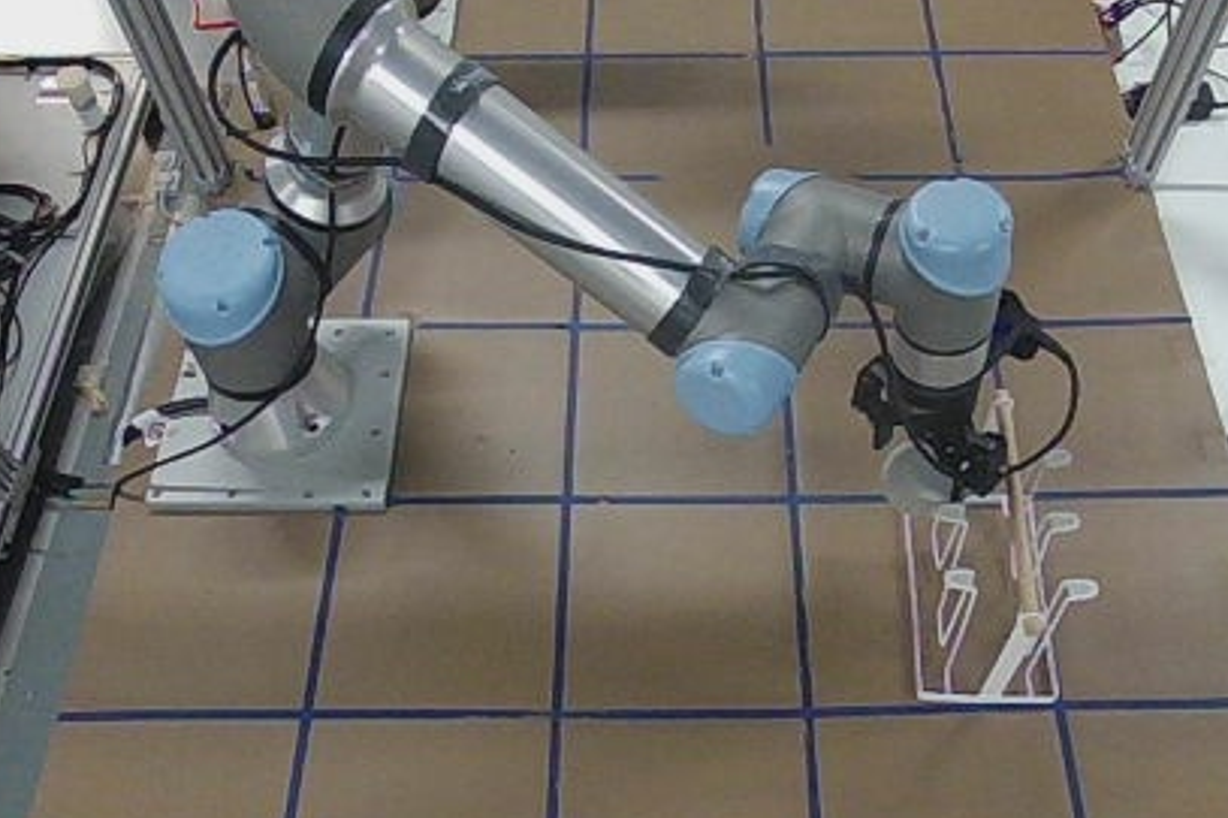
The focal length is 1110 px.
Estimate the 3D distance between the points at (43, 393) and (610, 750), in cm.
161.5
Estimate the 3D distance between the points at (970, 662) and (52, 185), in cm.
221.5
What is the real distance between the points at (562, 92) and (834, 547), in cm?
77.5
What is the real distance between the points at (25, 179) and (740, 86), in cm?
168.6
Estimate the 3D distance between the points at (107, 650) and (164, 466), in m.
0.209
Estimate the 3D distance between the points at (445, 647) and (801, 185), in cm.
55.9
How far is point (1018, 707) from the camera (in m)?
1.059
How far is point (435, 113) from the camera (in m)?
0.704
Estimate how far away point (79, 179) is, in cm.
233.9
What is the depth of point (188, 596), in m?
1.123
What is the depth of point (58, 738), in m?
1.055
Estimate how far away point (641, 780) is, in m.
1.028
